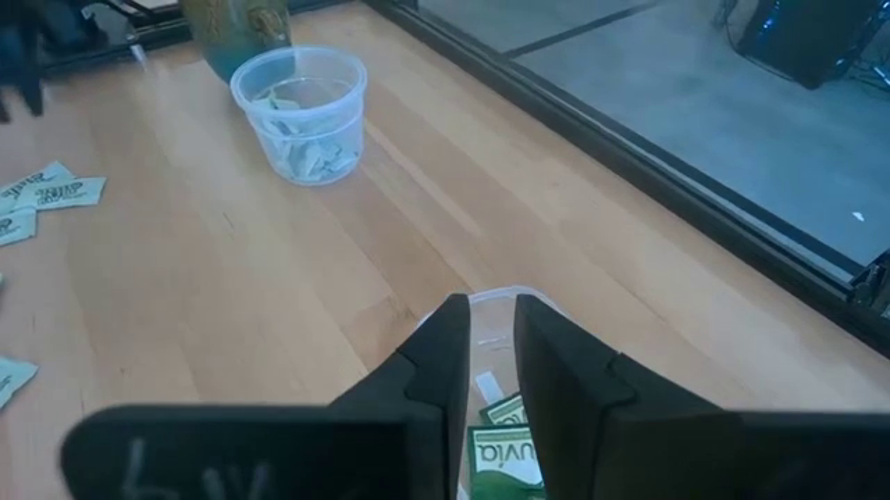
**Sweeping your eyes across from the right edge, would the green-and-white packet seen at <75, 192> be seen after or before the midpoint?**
after

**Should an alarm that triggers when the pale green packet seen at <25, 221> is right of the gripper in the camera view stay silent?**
yes

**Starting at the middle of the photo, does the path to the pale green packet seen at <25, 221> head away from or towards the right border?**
away from

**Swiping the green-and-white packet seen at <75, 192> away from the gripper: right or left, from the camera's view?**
left

